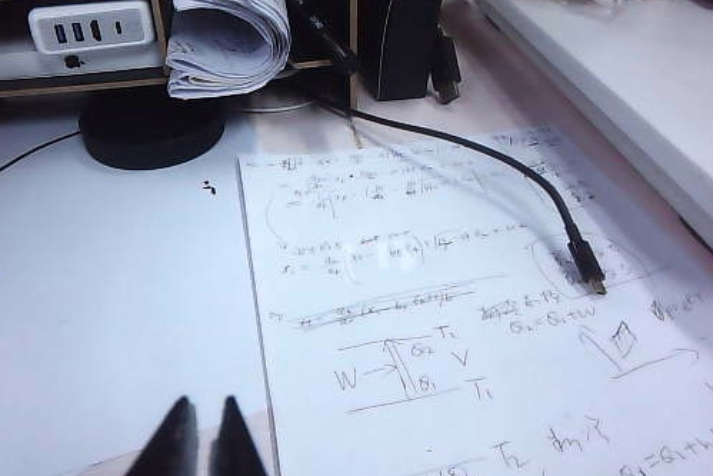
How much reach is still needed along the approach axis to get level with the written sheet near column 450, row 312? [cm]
15.9 cm forward.
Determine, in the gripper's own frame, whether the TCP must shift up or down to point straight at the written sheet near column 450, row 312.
You'd move down.
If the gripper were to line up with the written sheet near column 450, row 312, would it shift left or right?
Going by the photo, right.
